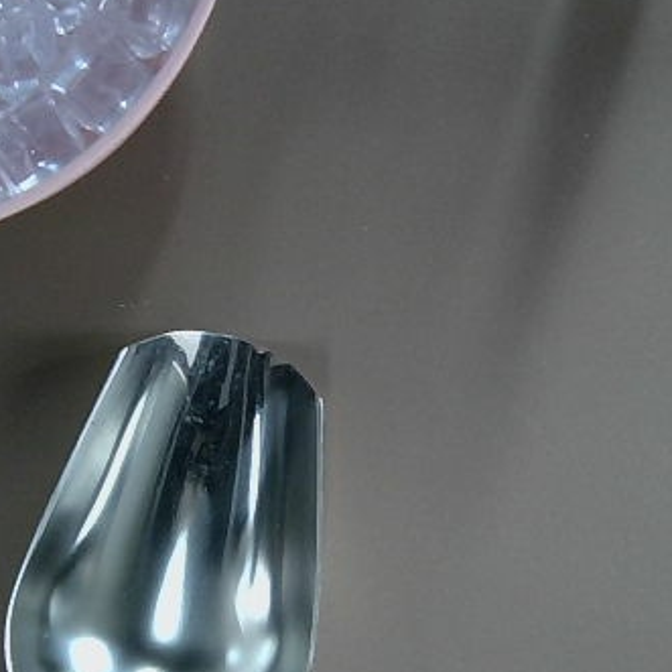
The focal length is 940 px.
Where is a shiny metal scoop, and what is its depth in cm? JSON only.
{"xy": [161, 618], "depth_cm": 30.9}
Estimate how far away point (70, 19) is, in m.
0.271
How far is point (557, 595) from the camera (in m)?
0.335
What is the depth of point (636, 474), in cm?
33.3
